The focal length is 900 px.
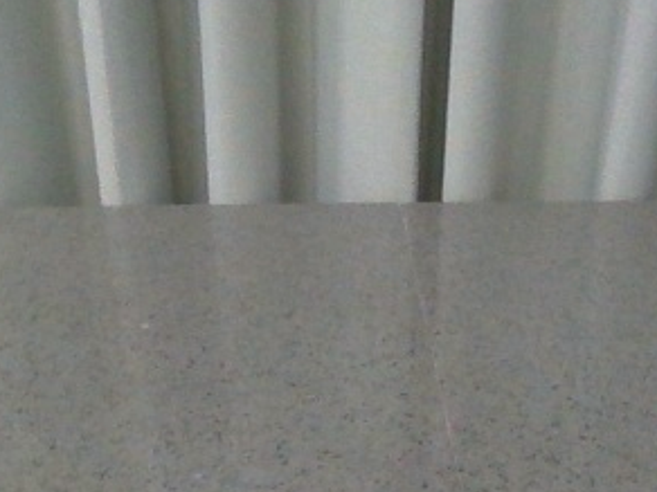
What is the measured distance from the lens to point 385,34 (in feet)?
2.158

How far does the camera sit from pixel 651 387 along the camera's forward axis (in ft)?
1.429

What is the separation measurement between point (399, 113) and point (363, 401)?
0.307 m

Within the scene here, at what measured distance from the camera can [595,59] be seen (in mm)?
676

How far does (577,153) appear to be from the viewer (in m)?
0.703

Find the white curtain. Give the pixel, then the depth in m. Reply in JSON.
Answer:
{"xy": [248, 1], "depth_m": 0.651}

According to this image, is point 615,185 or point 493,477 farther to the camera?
point 615,185

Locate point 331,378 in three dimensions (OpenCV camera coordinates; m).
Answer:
(0.001, 0.066, 0.441)

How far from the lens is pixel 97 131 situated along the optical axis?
0.679 meters

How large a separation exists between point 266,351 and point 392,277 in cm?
11.6

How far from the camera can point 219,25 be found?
654 mm

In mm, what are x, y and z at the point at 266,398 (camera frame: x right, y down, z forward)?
(-30, 74, 424)

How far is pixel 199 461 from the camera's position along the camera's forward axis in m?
0.376

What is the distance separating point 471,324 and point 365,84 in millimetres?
247

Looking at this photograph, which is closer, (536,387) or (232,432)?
(232,432)

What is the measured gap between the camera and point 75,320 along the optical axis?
0.500 meters

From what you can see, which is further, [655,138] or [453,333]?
[655,138]

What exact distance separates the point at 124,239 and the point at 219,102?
134 millimetres
